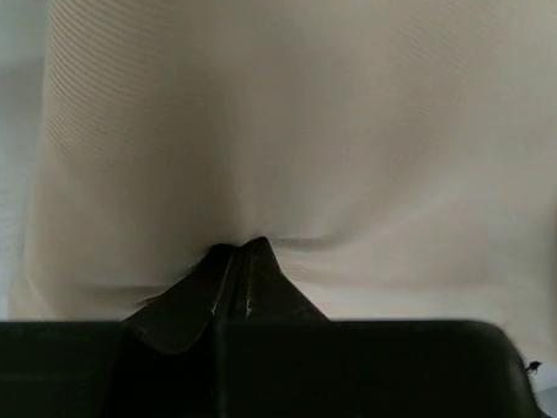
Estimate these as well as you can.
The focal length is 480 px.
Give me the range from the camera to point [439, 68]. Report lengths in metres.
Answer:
Maybe 0.106 metres.
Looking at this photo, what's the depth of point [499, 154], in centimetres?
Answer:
13.1 centimetres.
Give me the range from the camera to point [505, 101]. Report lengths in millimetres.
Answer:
About 117 millimetres from the camera.
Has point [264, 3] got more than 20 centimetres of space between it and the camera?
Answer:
no
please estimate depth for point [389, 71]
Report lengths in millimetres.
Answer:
Depth: 103 millimetres.
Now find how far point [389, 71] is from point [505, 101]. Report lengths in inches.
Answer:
1.4 inches
